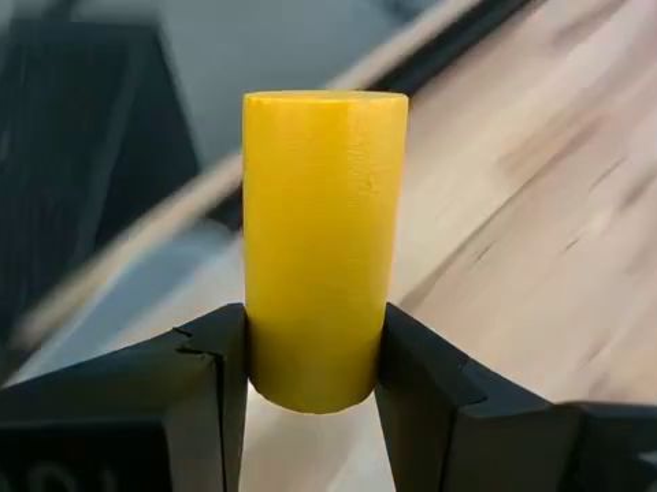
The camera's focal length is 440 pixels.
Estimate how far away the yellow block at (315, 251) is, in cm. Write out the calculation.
True size ≈ 2.8 cm
Edge pixels: (243, 249), (391, 254)
Apparent size = √((391 - 243)² + (254 - 249)²) = 148 px
Distance from the camera = focal length × true size / apparent size = 440 × 2.8 / 148 = 8.3 cm
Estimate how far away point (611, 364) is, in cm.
24.6
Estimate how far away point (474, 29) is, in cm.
32.9
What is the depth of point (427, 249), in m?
0.274
